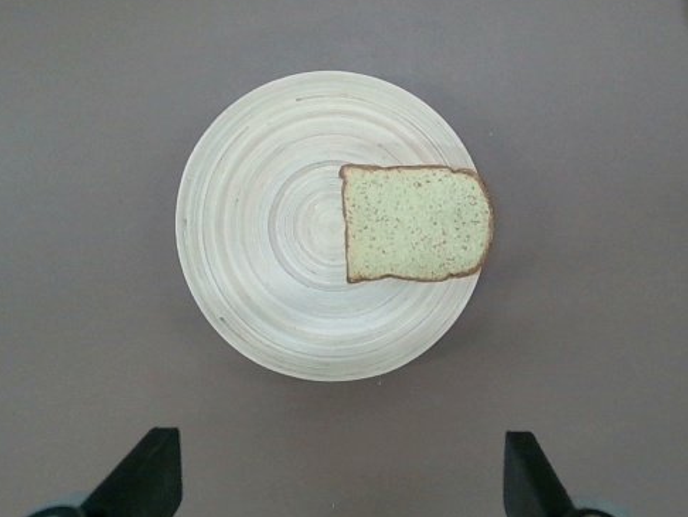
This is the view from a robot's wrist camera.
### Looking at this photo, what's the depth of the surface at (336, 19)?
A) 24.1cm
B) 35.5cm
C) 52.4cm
C)

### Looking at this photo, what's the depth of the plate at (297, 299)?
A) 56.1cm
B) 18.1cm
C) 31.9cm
A)

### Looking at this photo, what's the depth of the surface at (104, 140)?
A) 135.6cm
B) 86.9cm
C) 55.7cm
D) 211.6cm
C)

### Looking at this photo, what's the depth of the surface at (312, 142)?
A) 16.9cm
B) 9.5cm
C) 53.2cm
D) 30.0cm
C)

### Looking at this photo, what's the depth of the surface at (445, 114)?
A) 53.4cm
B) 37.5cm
A)

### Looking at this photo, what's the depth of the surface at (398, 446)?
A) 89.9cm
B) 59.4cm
B)

